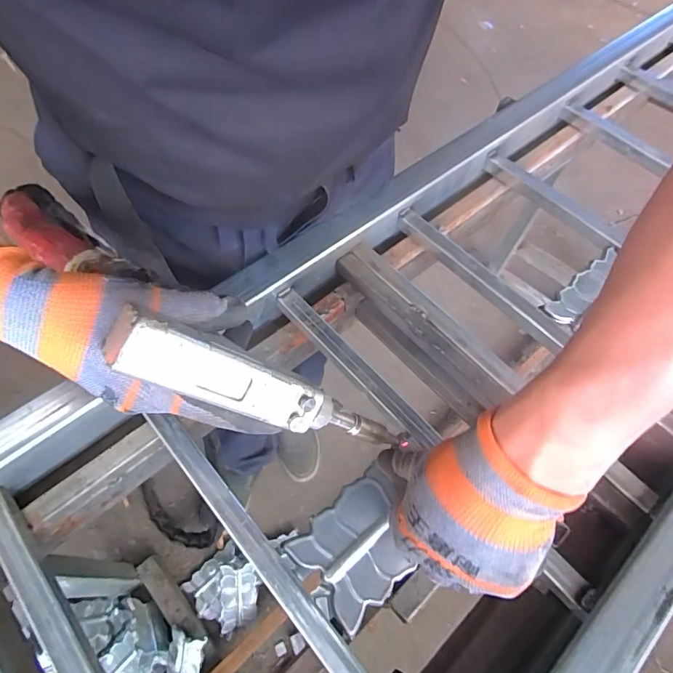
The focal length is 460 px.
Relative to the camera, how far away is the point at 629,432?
0.23 meters

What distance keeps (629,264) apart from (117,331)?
275 mm

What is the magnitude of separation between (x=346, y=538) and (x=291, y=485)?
87.2 cm

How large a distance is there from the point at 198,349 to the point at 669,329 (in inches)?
9.24

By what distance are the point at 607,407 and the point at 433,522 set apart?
123mm

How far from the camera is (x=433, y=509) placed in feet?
0.93

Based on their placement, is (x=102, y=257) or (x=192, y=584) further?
(x=192, y=584)

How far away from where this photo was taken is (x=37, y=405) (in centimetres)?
37.1

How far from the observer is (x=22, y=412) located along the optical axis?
1.201ft

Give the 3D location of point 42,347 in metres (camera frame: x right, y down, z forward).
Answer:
(-0.169, 0.006, 0.261)

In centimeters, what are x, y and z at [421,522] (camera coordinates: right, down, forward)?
(5.3, 11.7, 28.7)

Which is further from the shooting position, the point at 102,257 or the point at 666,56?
the point at 666,56

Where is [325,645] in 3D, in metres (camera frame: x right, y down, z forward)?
(-0.007, 0.215, 0.318)

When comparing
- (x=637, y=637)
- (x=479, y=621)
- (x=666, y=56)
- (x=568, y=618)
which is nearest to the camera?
(x=637, y=637)

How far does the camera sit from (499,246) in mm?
1345

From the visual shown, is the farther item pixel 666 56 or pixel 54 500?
pixel 666 56

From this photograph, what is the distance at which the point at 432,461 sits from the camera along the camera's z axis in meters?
0.29

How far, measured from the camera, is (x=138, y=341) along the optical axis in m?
0.23

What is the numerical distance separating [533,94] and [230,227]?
1.692 feet

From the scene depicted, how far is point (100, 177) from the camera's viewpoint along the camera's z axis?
37.1 cm

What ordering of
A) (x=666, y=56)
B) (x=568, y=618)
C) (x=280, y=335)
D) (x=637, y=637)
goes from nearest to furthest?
(x=637, y=637)
(x=568, y=618)
(x=280, y=335)
(x=666, y=56)

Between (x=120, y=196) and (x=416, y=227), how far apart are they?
0.31 metres

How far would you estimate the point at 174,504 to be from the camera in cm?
102.4
